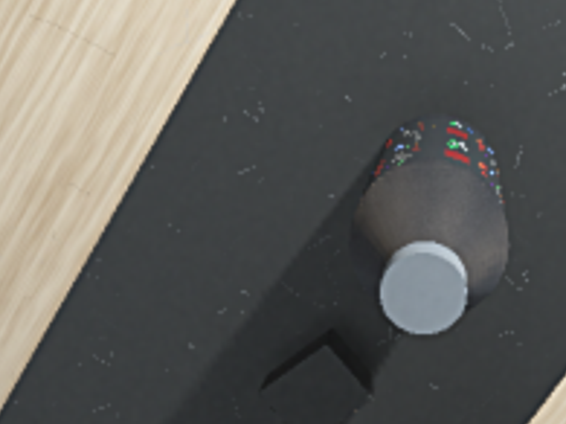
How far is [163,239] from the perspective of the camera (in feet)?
1.767

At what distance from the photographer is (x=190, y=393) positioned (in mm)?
561

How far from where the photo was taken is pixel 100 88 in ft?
1.722

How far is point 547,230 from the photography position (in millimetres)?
498

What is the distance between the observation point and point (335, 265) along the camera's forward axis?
52.5 centimetres

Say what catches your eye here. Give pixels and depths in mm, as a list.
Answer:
- bottle [431, 222]: 345 mm

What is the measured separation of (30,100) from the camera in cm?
53.3

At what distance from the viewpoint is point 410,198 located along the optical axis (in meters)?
0.357
